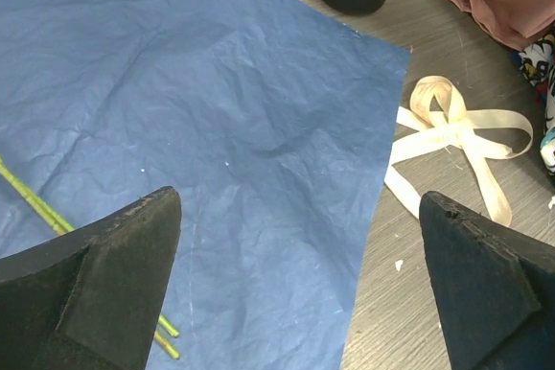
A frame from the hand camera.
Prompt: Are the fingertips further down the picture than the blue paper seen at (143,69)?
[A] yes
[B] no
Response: [A] yes

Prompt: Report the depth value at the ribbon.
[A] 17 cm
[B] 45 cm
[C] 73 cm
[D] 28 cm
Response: [B] 45 cm

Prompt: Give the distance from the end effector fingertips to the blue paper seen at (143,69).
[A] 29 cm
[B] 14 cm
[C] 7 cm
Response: [A] 29 cm

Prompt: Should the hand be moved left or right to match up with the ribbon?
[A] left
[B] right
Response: [B] right

